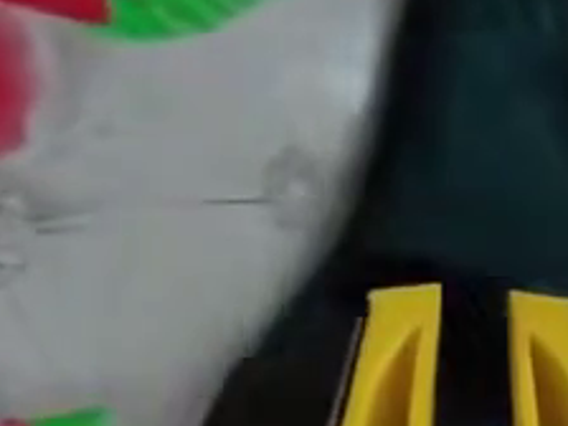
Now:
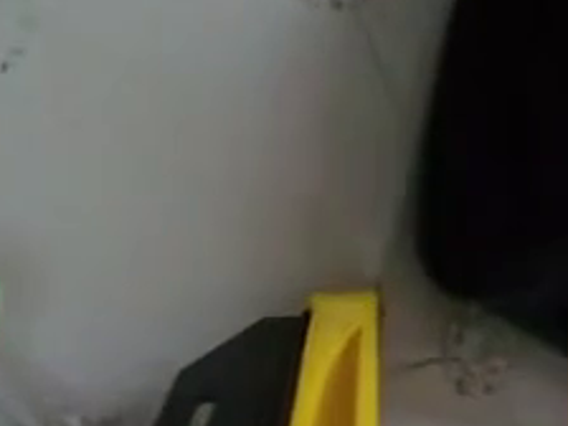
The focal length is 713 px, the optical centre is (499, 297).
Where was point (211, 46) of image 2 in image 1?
[234, 272]
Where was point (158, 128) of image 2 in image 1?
[203, 322]
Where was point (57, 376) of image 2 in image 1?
out of view
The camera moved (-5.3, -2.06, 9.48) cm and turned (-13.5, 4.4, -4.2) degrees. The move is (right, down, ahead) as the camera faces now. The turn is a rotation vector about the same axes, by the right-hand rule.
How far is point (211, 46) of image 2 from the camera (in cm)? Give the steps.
Match in image 1: (234, 272)
Lens distortion: too large to triangulate
Estimated depth ≈ 15.4 cm
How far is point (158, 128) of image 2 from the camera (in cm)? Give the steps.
Match in image 1: (203, 322)
Lens distortion: too large to triangulate
Estimated depth ≈ 14.8 cm
